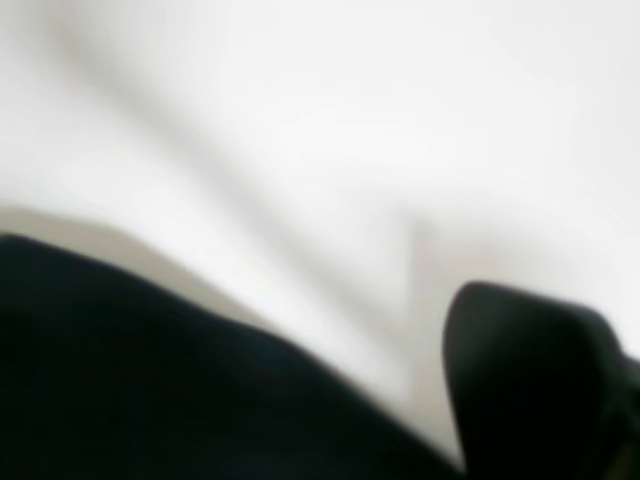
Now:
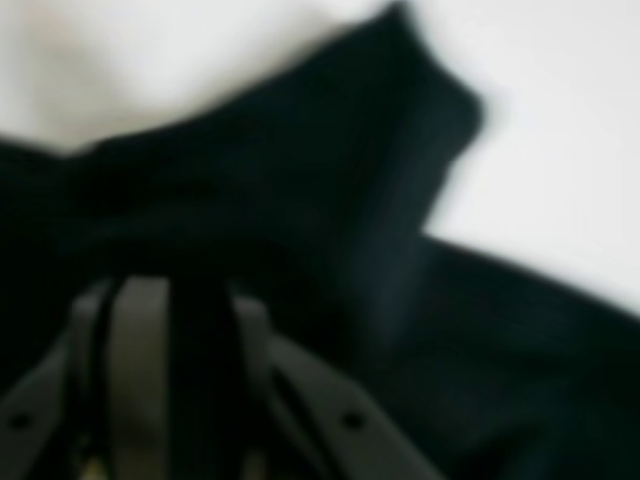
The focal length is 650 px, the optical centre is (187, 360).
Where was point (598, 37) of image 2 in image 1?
[209, 99]
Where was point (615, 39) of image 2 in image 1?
[226, 98]
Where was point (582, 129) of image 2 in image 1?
[219, 202]
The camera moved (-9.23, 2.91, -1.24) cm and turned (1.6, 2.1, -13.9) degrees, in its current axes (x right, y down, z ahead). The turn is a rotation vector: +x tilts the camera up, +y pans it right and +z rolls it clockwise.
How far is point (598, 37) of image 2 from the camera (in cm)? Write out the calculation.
In image 1: (209, 99)
Lens distortion: small
Without the rotation = (209, 99) rotated by (-1.6, -2.1, 13.9) degrees = (244, 130)
Parallax in x = 244 - 598 = -354 px
Pixels from centre = 244 - 187 = 57 px
Depth = (focal length × move right - pixels from centre × move ahead) / parallax = (650 × (-9.23) - 57 × (-1.24)) / (-354) = (-5999.5 - (-70.68)) / (-354) = -5928.82 / (-354) = 16.7 cm
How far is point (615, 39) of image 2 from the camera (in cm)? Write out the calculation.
In image 1: (226, 98)
Lens distortion: small
Without the rotation = (226, 98) rotated by (-1.6, -2.1, 13.9) degrees = (261, 133)
Parallax in x = 261 - 615 = -354 px
Pixels from centre = 261 - 187 = 74 px
Depth = (focal length × move right - pixels from centre × move ahead) / parallax = (650 × (-9.23) - 74 × (-1.24)) / (-354) = (-5999.5 - (-91.76)) / (-354) = -5907.74 / (-354) = 16.7 cm
